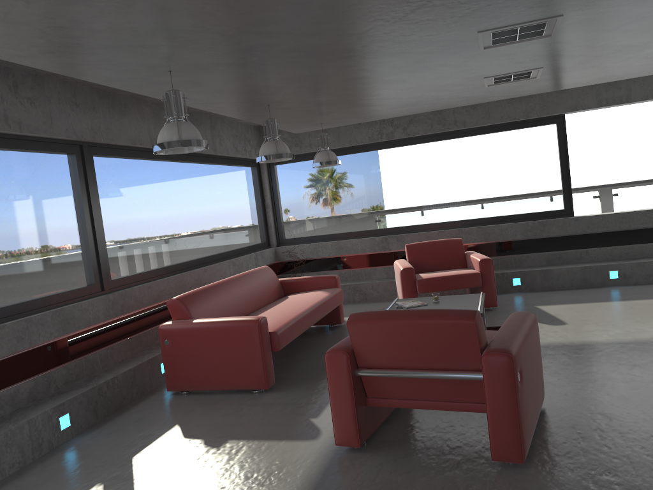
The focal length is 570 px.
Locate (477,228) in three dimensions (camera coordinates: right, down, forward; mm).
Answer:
(2286, -246, 8572)

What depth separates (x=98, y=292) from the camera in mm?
5461

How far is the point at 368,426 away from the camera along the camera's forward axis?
367cm

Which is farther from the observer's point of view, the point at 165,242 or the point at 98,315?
the point at 165,242

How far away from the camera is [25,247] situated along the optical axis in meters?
4.77

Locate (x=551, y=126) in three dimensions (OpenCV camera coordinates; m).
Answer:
(3.30, -1.75, 8.30)

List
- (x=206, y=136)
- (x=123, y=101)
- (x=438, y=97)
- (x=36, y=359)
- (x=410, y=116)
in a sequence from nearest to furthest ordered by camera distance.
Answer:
(x=36, y=359) → (x=123, y=101) → (x=438, y=97) → (x=206, y=136) → (x=410, y=116)

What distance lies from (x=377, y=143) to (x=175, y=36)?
5.98 m

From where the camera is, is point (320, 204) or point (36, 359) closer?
point (36, 359)

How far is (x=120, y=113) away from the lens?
5932 mm

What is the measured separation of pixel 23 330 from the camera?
449 centimetres

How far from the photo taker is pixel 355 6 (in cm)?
314

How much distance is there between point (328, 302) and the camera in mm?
6509

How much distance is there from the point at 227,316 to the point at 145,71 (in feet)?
9.03

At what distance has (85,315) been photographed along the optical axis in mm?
5160

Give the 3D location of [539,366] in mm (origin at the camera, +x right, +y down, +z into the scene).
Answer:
(1422, 810, 3769)

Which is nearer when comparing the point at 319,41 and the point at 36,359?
the point at 319,41

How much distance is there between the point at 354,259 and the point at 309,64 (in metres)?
5.19

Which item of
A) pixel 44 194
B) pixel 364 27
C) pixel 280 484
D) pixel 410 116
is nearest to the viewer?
pixel 280 484

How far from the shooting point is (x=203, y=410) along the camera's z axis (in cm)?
471

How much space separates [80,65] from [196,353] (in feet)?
8.55

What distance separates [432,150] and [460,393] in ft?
19.8

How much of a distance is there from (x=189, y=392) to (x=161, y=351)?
0.70 m
